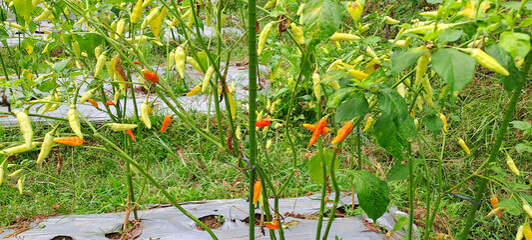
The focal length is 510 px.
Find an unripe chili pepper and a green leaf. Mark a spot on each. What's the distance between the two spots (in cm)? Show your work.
Unripe chili pepper: at (486, 60), depth ≈ 45.0 cm
Green leaf: at (371, 193), depth ≈ 68.5 cm
Offset across the image ≈ 15.9 cm
Depth offset = 68.5 − 45.0 = 23.5 cm
Straight-line distance = √(offset across the image² + depth offset²) = √(15.9² + 23.5²) = 28.4 cm
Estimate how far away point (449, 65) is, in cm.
44.2
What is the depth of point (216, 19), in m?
0.69
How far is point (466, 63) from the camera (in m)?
0.44
